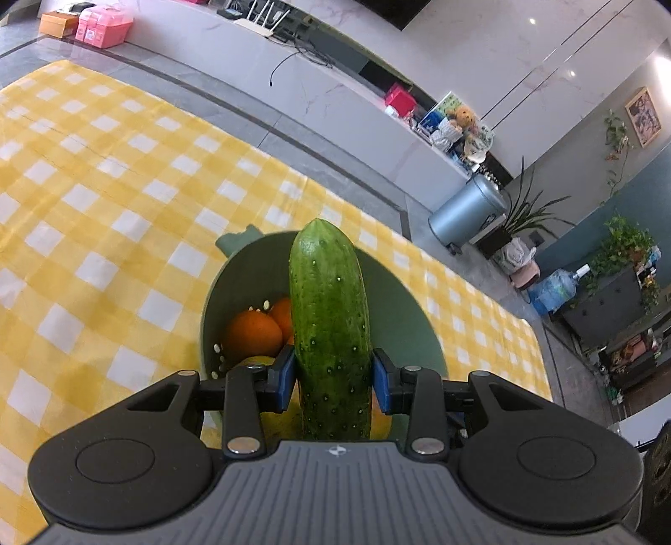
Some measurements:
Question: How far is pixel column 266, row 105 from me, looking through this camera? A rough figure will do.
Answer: The camera is 52 inches from pixel column 266, row 105.

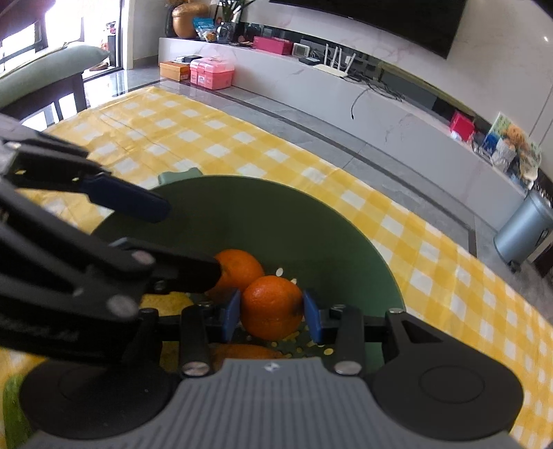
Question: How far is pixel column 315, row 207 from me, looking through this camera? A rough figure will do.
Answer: The camera is 7 inches from pixel column 315, row 207.

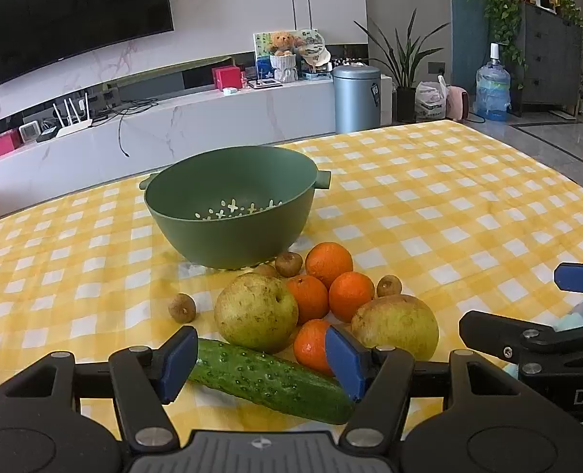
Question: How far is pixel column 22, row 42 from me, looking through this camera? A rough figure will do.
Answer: The camera is 48 inches from pixel column 22, row 42.

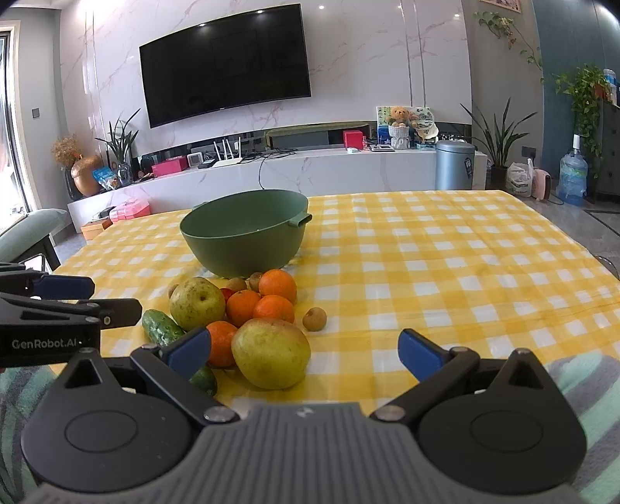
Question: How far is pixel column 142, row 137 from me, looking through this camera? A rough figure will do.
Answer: The camera is 74 inches from pixel column 142, row 137.

